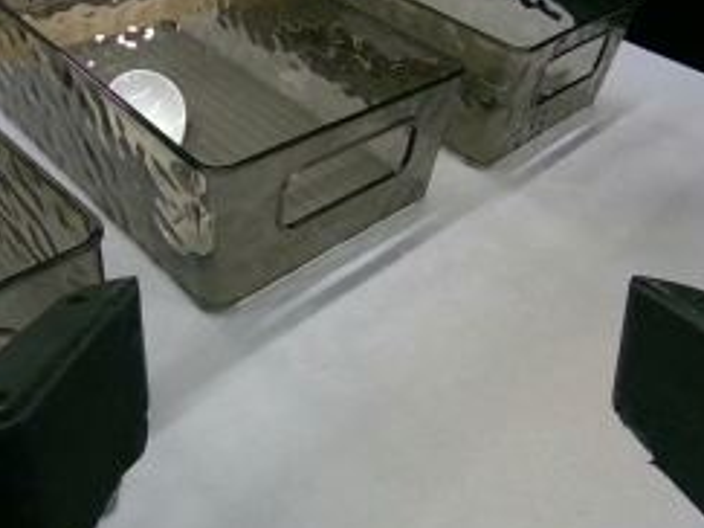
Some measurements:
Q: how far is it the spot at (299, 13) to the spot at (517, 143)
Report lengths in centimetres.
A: 15.3
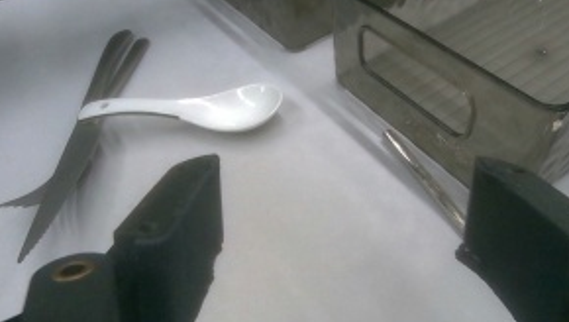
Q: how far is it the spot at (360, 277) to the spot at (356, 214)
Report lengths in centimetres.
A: 3.6
